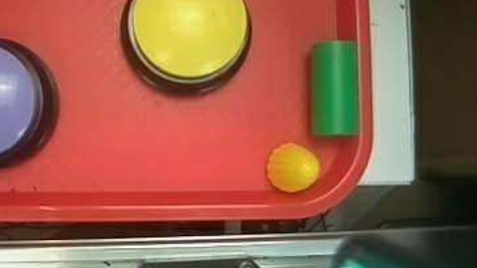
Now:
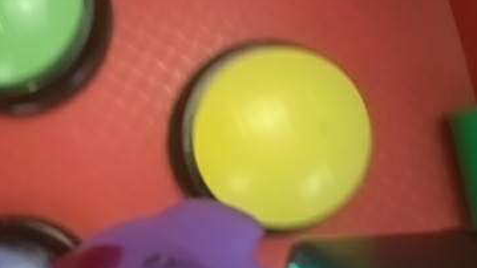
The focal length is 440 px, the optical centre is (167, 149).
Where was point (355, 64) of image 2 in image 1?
[259, 1]
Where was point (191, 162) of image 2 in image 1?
[131, 27]
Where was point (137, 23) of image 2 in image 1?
out of view
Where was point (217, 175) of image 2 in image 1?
[141, 33]
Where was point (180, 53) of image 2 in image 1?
out of view
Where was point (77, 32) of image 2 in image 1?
out of view
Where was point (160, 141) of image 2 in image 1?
[118, 17]
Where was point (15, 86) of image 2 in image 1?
out of view
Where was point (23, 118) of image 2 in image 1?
out of view
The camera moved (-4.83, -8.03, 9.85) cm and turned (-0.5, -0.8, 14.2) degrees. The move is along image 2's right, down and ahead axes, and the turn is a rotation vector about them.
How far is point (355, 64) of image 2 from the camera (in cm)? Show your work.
Match in image 1: (259, 1)
Lens distortion: small
Corrected for the turn = (259, 1) rotated by (0.5, 0.8, -14.2) degrees = (226, -23)
Disparity in x = 226 - 355 = -129 px
Pixels from centre = 226 - 167 = 59 px
Depth = (focal length × move right - pixels from centre × move ahead) / disparity = (440 × (-4.83) - 59 × 9.85) / (-129) = (-2125.2 - 581.15) / (-129) = -2706.35 / (-129) = 21.0 cm
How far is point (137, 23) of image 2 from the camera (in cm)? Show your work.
Match in image 1: out of view, so can't triangulate
Depth ≈ 20.7 cm
